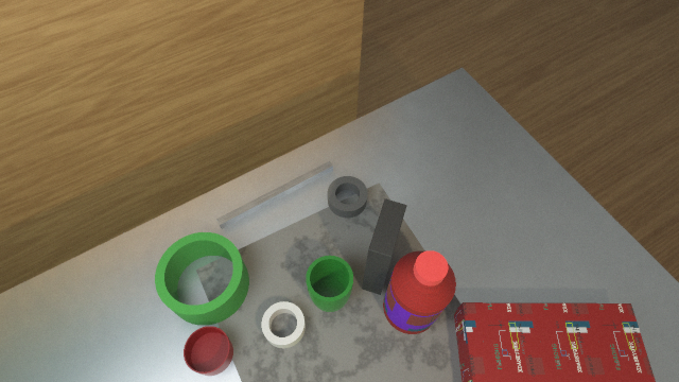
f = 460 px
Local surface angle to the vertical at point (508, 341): 90 deg
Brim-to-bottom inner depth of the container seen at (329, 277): 5.6 cm
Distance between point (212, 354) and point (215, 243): 12.3 cm
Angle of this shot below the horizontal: 61 deg
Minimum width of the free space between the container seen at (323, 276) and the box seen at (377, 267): 1.2 cm
